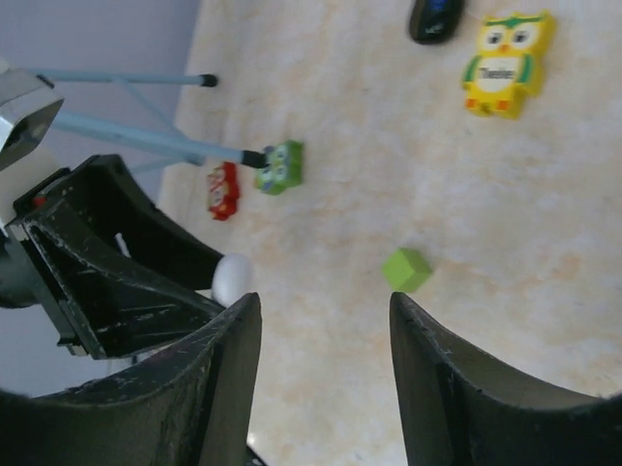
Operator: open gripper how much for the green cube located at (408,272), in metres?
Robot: 0.034 meters
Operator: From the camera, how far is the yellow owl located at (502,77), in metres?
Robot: 0.295 meters.
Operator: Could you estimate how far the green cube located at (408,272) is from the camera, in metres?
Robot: Around 0.323 meters.
